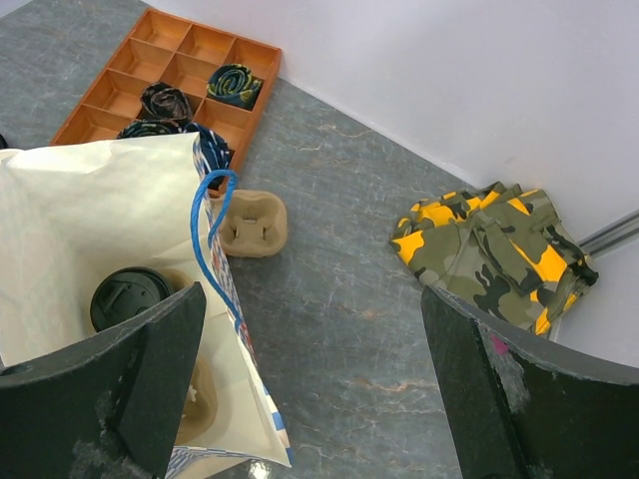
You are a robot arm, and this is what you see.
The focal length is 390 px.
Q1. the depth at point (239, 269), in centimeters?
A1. Approximately 58.4 cm

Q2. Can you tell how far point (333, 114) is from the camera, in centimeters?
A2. Approximately 75.2 cm

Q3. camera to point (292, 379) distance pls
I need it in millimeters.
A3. Approximately 530 mm

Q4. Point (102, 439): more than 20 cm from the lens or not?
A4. No

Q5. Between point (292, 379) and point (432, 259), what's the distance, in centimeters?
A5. Approximately 28.1 cm

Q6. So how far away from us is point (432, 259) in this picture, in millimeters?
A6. Approximately 615 mm

